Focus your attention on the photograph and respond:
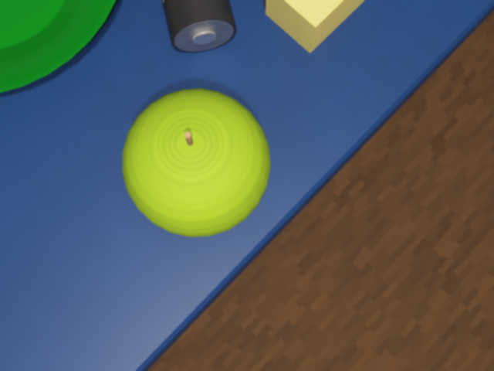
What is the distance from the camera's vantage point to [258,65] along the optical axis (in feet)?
1.03

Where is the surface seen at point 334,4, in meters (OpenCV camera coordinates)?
(0.042, -0.086, 0.290)

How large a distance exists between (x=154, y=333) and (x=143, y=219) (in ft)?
0.18

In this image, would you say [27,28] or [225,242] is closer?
[225,242]

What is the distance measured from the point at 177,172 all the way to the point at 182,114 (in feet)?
0.08

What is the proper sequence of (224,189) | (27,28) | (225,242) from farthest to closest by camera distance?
(27,28) → (225,242) → (224,189)

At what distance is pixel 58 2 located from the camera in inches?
12.51

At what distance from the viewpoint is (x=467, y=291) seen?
3.840 ft

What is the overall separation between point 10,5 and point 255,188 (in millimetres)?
171

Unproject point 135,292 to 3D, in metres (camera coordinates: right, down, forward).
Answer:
(-0.053, 0.050, 0.287)

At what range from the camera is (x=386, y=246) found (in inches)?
46.91

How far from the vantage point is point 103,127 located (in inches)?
12.05

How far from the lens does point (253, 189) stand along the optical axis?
25.3 cm

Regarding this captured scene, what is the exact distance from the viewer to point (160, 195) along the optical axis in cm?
24.4

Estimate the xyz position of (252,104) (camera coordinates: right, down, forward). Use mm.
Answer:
(3, -41, 308)

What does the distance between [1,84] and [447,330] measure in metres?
1.05

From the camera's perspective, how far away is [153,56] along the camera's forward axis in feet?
1.03

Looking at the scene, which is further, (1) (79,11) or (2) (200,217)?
(1) (79,11)

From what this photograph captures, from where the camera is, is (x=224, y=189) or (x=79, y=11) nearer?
(x=224, y=189)

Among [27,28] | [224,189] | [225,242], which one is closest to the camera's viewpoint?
[224,189]

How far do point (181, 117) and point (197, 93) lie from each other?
17mm

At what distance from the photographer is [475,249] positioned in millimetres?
1189

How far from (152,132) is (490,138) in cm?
113.1
